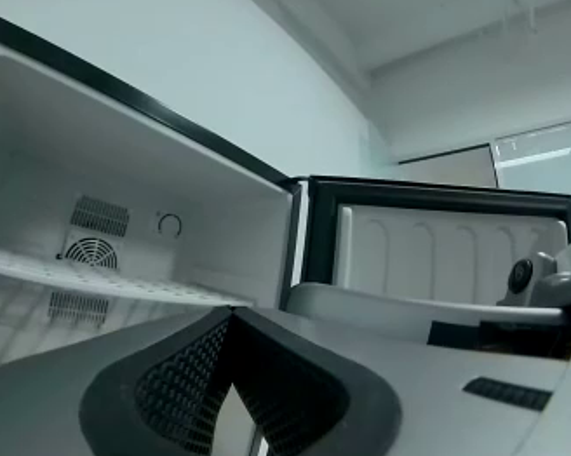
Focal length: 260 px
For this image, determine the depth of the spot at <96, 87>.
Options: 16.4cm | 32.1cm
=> 16.4cm
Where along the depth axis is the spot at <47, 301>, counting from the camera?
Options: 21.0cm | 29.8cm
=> 29.8cm
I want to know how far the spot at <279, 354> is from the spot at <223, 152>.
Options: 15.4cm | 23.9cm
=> 23.9cm
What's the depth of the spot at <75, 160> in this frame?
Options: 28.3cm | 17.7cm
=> 28.3cm
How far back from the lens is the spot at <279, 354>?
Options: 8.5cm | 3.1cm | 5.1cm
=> 8.5cm
